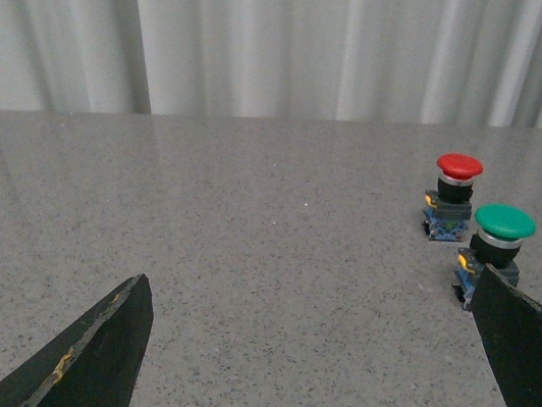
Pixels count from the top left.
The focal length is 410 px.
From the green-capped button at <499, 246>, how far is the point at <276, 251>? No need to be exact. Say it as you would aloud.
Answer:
One hundred seventy-seven millimetres
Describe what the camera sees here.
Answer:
Two push-button switches, one with a red cap and one with a green cap, stand toward the right side of a speckled grey-brown surface. Dark gripper fingers reach in from the lower left and lower right corners. A pale, pleated curtain-like backdrop runs along the top.
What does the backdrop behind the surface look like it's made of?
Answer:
It looks like pale fabric hanging in folds, like a curtain.
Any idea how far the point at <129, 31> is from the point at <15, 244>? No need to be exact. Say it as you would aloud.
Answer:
Four hundred twenty-six millimetres
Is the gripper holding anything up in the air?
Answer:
No, nothing is being held up in the air.
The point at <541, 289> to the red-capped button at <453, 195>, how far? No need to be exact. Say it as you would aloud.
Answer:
One hundred one millimetres
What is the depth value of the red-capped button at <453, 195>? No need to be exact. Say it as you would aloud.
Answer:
Three hundred sixty-two millimetres
